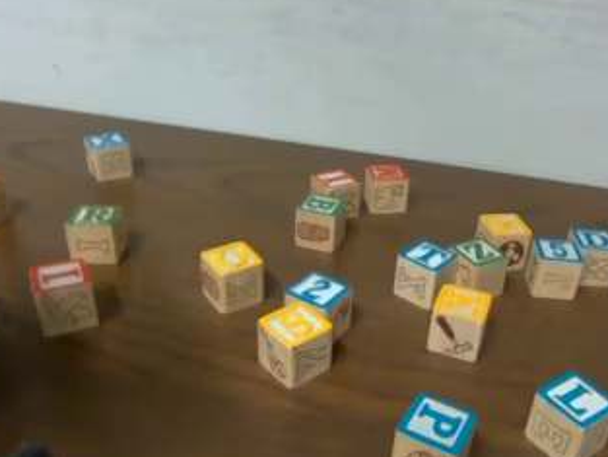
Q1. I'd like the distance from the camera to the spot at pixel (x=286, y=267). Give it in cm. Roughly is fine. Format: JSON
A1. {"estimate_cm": 44}

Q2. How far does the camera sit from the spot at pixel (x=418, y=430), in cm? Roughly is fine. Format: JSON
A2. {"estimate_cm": 27}

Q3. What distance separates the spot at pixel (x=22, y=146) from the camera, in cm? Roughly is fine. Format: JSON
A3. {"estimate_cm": 61}

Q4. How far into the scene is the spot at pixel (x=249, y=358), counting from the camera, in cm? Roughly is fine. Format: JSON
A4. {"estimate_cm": 36}

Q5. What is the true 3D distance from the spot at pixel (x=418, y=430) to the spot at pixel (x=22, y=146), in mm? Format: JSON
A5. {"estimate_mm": 485}

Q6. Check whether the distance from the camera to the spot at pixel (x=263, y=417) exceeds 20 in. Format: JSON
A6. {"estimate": false}

